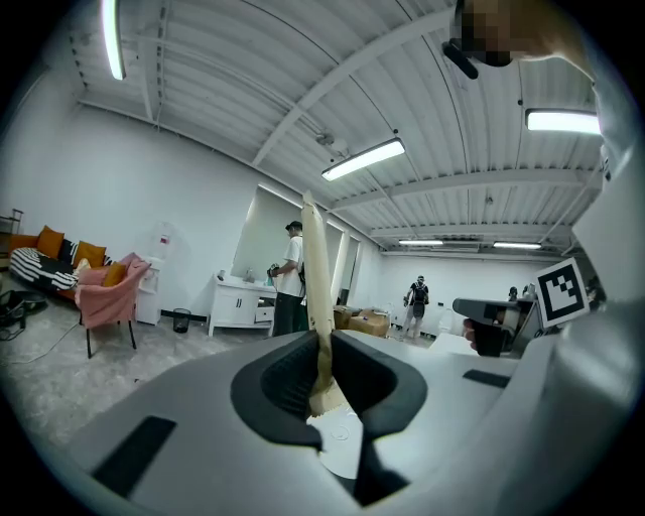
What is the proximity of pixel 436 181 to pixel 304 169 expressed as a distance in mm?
2144

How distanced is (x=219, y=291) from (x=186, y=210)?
1.307 meters

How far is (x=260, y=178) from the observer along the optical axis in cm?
246.8

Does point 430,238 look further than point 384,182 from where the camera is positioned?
Yes

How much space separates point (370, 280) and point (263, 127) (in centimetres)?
498.7

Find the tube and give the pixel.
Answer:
[315,282]

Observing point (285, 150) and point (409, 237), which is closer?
point (285, 150)

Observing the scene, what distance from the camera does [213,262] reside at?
2.032 meters

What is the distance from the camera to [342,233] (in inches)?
164.08

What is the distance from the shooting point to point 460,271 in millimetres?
3631

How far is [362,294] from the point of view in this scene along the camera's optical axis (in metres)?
4.820

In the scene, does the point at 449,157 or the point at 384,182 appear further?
the point at 384,182

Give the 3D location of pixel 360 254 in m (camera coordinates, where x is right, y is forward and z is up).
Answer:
(1.179, 4.746, 0.117)

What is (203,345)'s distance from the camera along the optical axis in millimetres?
1375

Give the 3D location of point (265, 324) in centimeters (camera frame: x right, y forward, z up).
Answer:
(-90.0, 218.7, -103.2)

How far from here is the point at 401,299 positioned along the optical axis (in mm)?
4689

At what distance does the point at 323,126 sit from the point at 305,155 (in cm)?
80.0

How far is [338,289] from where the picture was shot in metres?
4.049
